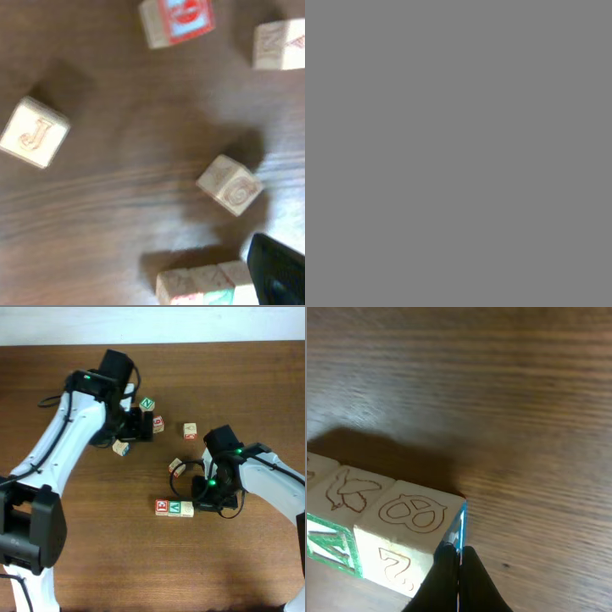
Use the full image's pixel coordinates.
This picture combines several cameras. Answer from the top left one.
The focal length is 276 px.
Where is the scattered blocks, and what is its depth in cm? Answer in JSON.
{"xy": [228, 184], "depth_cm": 20.0}
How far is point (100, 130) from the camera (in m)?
0.199
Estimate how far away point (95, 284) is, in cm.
23.9
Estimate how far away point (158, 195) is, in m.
0.226
